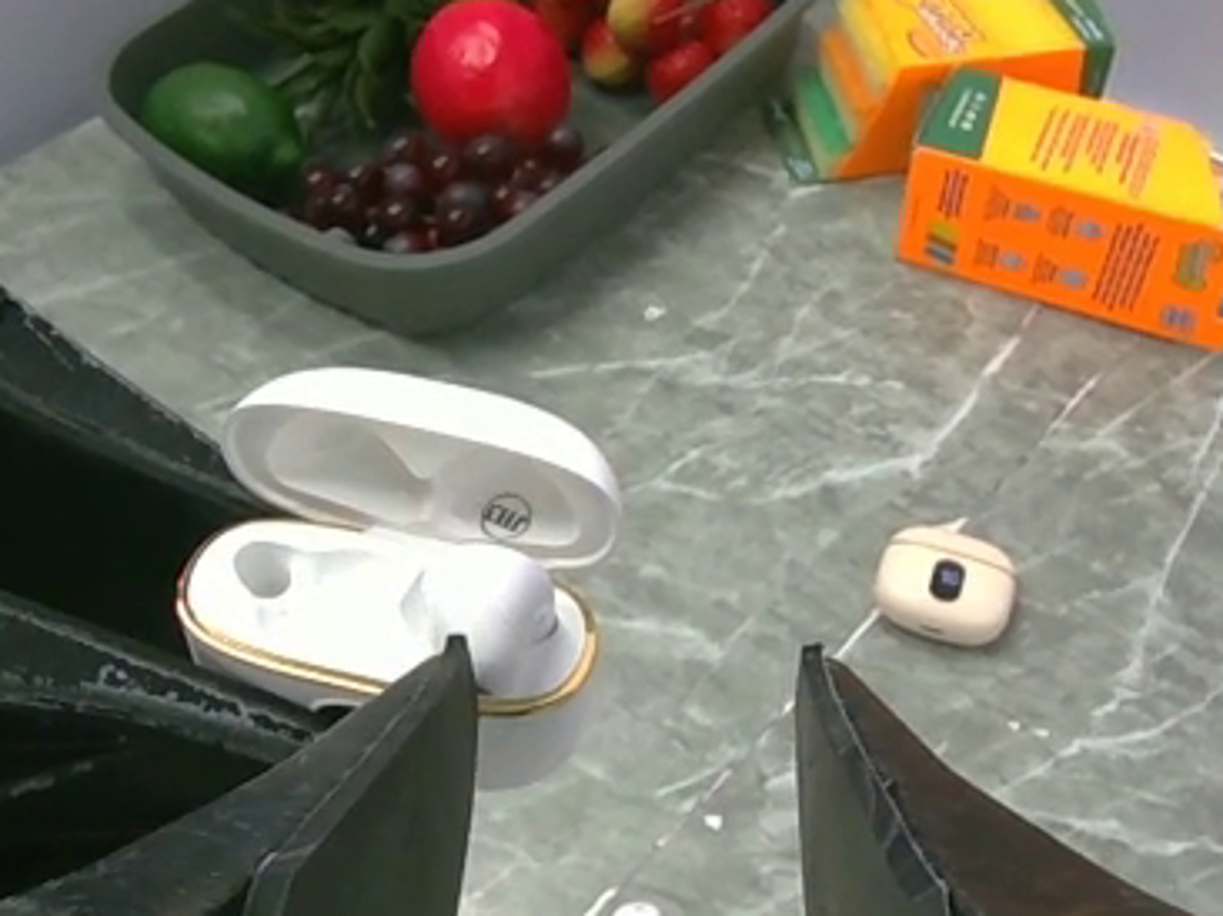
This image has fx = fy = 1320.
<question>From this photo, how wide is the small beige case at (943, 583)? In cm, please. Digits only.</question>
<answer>5</answer>
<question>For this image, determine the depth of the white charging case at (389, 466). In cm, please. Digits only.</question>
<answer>17</answer>
